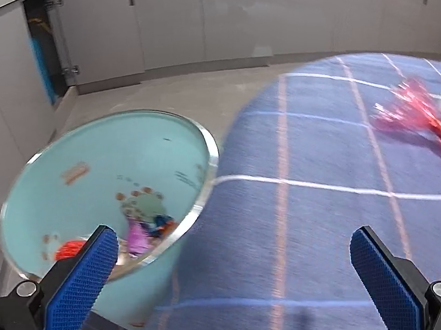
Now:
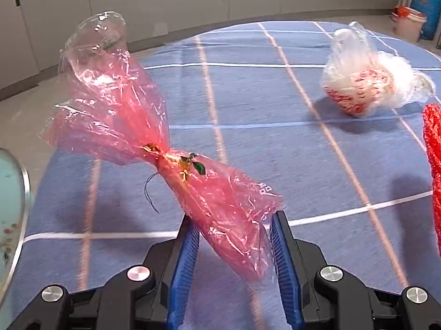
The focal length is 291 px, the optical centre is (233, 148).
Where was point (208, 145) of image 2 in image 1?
[364, 137]
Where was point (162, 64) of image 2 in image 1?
[317, 74]
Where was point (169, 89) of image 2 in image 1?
[326, 93]
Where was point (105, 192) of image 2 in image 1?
[293, 154]
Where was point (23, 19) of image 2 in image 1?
[135, 19]
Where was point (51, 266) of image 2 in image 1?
[253, 200]
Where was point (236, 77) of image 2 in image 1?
[376, 93]
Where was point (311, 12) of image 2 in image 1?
[407, 53]
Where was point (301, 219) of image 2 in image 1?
[431, 195]
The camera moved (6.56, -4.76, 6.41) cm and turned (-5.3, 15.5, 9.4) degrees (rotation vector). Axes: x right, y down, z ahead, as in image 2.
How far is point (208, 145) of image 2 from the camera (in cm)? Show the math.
Match in image 1: (364, 137)
Lens distortion: too large to triangulate
Estimated depth ≈ 21.2 cm
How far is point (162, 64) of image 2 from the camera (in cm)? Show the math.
Match in image 1: (317, 74)
Lens distortion: too large to triangulate
Estimated depth ≈ 28.9 cm
